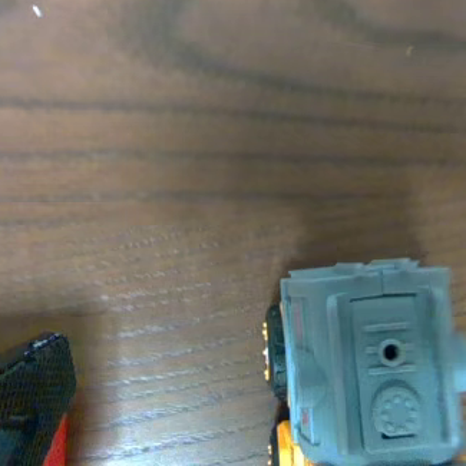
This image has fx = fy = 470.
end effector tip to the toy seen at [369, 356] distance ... 32 mm.
